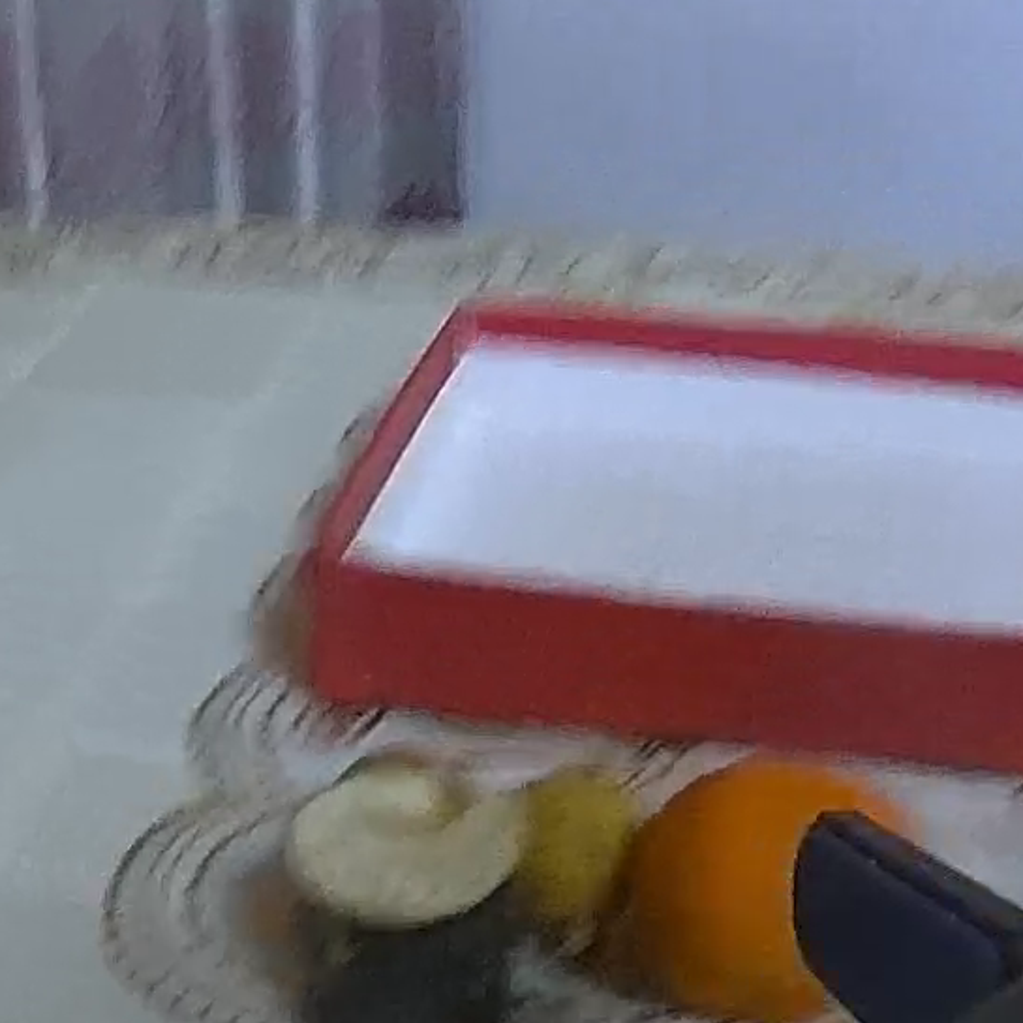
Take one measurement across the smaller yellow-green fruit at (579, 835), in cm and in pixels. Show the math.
True span ≈ 3.0 cm
Edges: (566, 953), (587, 766)
Apparent span = √((587 − 566)² + (953 − 766)²) = 188 px
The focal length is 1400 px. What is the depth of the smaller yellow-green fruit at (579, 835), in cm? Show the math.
Depth = focal length × true span ÷ apparent span = 1400 × 3.0 ÷ 188 = 22.3 cm
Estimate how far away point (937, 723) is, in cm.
24.9
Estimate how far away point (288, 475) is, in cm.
39.3
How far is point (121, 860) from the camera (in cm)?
23.9
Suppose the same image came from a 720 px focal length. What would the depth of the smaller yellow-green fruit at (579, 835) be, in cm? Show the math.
Depth = focal length × true span ÷ apparent span = 720 × 3.0 ÷ 188 = 11.5 cm
